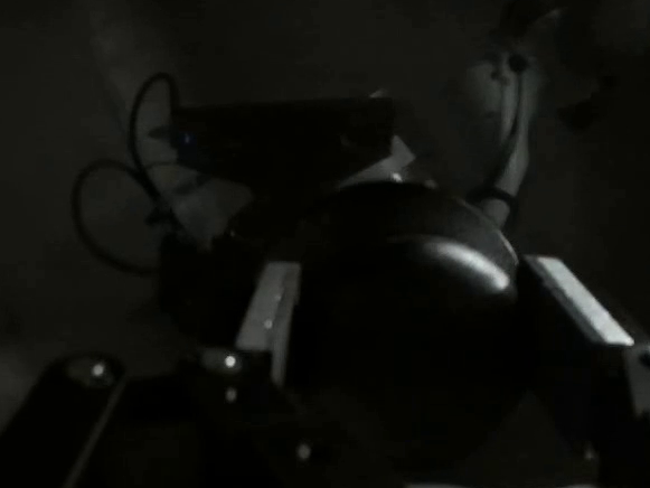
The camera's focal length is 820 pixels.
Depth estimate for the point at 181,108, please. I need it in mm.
Somewhere near 203 millimeters.
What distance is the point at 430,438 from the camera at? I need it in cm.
It's roughly 15.8 centimeters from the lens.
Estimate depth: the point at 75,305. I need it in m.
It's roughly 0.210 meters from the lens.
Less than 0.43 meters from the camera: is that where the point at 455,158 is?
yes
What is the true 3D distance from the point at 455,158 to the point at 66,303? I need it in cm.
I get 10.8 centimeters.
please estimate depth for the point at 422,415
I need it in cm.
15.7 centimeters, roughly.
